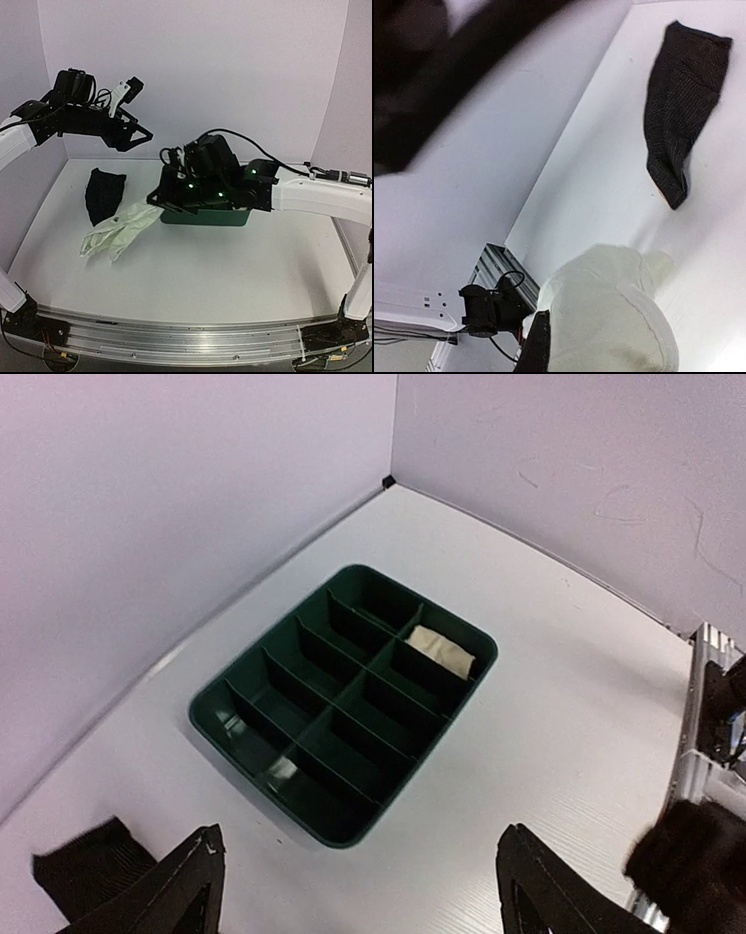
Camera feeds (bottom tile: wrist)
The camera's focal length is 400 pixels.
* **the small white rolled underwear at column 443, row 651 horizontal offset from tool tip:** right 103 millimeters
* **remaining fingertip advance to the small white rolled underwear at column 443, row 651:** 387 millimeters
